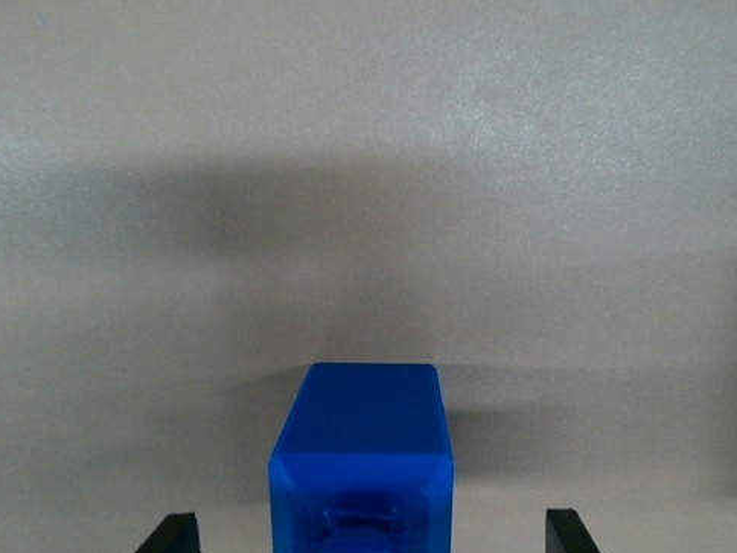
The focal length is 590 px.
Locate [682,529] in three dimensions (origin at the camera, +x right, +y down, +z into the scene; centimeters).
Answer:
(12.2, 9.9, 21.4)

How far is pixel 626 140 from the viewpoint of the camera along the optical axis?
191 millimetres

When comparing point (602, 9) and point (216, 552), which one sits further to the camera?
point (216, 552)

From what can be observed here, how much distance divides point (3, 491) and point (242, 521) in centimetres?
9.1

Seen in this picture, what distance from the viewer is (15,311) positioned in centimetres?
21.5

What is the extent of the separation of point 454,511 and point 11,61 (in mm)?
216

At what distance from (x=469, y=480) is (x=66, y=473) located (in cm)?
15.2

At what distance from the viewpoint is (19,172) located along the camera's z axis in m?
0.21

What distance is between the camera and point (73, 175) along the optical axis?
20.5 centimetres

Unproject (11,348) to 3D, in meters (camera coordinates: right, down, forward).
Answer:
(-0.127, 0.026, 0.217)

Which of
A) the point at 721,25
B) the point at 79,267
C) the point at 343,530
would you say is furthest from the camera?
the point at 79,267

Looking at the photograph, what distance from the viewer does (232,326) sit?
8.29 inches

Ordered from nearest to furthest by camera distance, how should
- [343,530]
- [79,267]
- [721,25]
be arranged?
1. [343,530]
2. [721,25]
3. [79,267]

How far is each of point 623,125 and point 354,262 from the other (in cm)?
10.1

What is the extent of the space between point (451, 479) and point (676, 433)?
0.11 m

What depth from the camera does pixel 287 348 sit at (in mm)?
211

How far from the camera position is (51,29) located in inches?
7.75

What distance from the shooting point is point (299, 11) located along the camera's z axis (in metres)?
0.19

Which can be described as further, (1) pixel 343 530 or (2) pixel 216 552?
(2) pixel 216 552

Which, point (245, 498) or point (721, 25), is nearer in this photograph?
point (721, 25)

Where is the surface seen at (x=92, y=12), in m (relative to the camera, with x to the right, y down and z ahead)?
(-0.087, -0.083, 0.195)

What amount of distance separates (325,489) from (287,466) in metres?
0.01

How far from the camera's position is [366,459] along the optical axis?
0.15m
